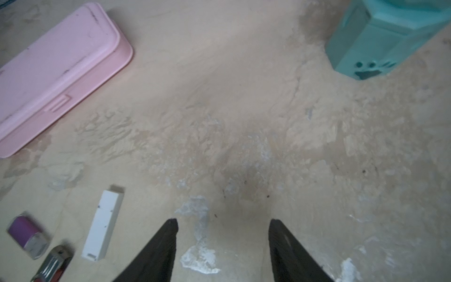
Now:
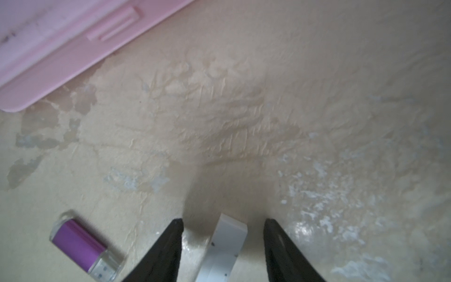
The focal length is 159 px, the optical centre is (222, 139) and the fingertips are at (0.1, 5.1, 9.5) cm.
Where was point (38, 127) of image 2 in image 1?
[18, 164]
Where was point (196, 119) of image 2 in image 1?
[99, 139]
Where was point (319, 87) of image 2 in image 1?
[156, 109]
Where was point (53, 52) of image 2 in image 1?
[27, 120]
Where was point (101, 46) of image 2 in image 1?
[52, 114]
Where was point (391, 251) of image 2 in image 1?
[205, 189]
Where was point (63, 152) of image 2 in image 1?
[28, 175]
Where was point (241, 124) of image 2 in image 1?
[121, 136]
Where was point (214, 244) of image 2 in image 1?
[99, 206]
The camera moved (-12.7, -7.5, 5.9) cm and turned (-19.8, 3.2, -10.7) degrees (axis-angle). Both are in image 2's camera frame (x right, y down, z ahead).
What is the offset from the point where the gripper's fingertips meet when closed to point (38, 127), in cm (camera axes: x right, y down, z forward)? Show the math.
In image 1: (18, 164)
Lens distortion: small, but non-square pixels can throw off triangulation
Depth ≈ 11.0 cm
Right of the camera = (x - centre x) * depth / focal length = (38 - 222) * 11.0 / 159 = -12.7 cm
Down from the camera = (y - centre y) * depth / focal length = (127 - 139) * 11.0 / 159 = -0.8 cm
Offset = (right, down, depth) - fingertips = (-12.7, -0.8, 11.0) - (0.1, 5.1, 9.5) = (-12.8, -5.9, 1.5) cm
Between the fingers? no
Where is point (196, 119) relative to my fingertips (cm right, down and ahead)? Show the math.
In image 1: (99, 139)
Lens distortion: small
Without the rotation = (99, 139) rotated by (19.8, -3.2, 10.7) degrees = (80, 52)
Disparity in x = 80 - 196 = -116 px
Pixels from centre = 80 - 222 = -142 px
Depth = (focal length * move right - pixels from centre * move ahead) / disparity = (159 * (-12.7) - (-142) * 5.9) / (-116) = (-2019.3 - (-837.8)) / (-116) = -1181.5 / (-116) = 10.2 cm
Right of the camera = (x - centre x) * depth / focal length = (196 - 222) * 10.2 / 159 = -1.7 cm
Down from the camera = (y - centre y) * depth / focal length = (119 - 139) * 10.2 / 159 = -1.3 cm
Offset = (right, down, depth) - fingertips = (-1.7, -1.3, 10.2) - (0.1, 5.1, 9.5) = (-1.8, -6.4, 0.7) cm
Between the fingers? no
